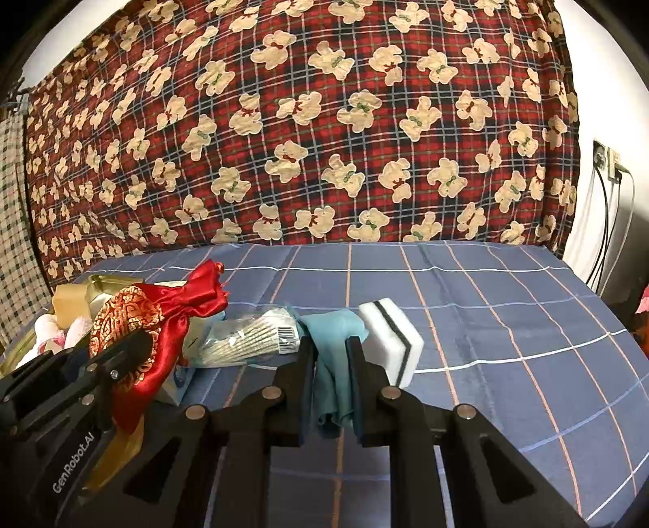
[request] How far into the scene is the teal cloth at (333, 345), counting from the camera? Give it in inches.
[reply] 4.1
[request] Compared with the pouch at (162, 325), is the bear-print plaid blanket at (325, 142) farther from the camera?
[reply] yes
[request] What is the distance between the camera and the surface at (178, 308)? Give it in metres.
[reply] 0.131
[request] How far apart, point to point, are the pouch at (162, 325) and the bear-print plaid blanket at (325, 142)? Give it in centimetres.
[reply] 35.7
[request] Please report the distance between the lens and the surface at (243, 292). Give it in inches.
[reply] 12.7
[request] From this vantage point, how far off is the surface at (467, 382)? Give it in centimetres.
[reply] 17.3
